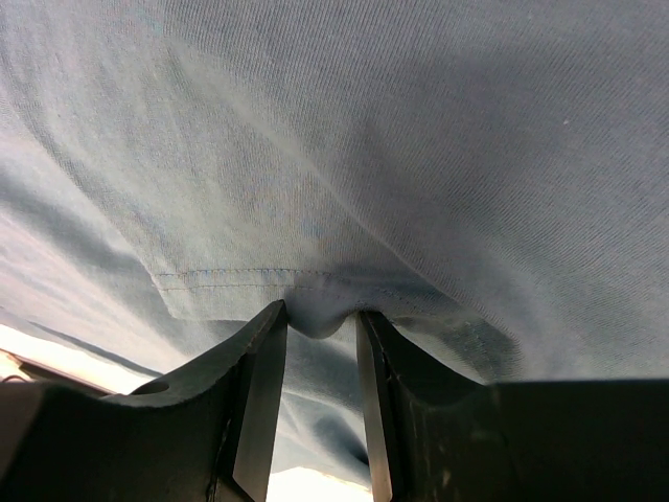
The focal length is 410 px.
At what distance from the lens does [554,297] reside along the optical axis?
0.106m

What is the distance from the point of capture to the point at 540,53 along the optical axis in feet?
0.230

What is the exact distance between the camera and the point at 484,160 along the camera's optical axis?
0.085 meters

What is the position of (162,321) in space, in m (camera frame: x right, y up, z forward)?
(-0.087, -0.034, 0.206)

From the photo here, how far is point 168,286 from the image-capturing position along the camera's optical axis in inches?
6.47

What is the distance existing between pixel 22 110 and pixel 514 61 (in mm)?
140

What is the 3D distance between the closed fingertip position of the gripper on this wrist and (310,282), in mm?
14

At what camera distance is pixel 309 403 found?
20.3 cm

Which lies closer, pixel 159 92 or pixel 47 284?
pixel 159 92

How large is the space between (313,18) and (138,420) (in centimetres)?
7.4

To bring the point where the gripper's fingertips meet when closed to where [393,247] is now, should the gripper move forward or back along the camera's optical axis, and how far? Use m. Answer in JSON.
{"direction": "back", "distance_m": 0.041}

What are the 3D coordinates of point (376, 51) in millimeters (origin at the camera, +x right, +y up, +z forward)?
(8, 38, 78)

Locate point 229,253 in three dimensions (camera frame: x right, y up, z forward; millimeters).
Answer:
(-38, 0, 145)

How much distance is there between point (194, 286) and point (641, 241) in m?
0.141

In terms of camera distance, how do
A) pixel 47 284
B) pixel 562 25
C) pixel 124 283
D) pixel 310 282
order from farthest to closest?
pixel 47 284, pixel 124 283, pixel 310 282, pixel 562 25

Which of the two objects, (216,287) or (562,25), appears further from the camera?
(216,287)

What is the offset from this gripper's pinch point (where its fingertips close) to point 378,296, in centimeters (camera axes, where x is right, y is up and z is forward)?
(1.8, 0.6, -2.0)

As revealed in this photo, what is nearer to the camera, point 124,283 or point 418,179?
point 418,179

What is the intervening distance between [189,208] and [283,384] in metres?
0.092

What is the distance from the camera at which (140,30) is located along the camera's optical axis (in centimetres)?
9.2

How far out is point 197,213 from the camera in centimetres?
13.5

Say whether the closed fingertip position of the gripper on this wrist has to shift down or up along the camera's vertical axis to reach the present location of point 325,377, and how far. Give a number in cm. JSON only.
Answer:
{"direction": "down", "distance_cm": 3.3}

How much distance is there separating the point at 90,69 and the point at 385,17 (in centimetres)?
8.1

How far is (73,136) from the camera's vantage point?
0.124 meters

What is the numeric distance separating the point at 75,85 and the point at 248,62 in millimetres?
60

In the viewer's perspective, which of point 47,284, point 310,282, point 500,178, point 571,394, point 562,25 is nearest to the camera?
point 571,394

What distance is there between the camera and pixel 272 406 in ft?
0.370
